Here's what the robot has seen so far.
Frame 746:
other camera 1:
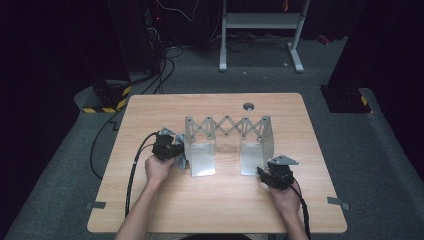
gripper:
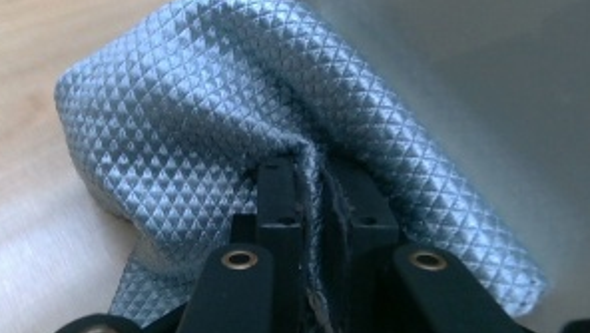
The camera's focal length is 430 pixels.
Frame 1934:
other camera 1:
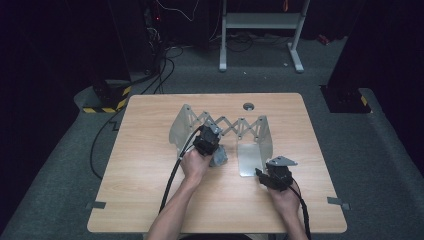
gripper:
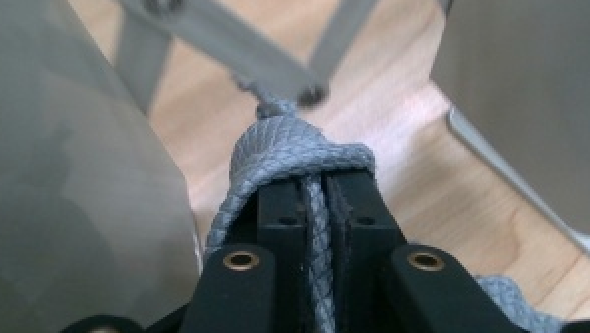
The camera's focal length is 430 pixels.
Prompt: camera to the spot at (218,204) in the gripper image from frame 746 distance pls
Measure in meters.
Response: 0.10

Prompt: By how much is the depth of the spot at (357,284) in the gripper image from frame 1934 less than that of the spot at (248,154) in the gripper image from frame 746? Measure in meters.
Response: 0.02

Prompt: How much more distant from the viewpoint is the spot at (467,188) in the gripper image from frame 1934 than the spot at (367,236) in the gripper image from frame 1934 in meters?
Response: 0.16

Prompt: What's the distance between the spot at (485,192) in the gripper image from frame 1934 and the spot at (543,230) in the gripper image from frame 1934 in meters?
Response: 0.03

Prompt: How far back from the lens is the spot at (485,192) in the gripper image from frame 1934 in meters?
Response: 0.24

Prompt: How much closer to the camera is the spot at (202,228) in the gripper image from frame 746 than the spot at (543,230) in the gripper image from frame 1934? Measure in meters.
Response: 0.13

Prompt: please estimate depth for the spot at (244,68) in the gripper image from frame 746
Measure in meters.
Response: 0.10

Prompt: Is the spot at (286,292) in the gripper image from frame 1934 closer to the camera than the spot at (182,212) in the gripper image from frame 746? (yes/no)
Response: yes

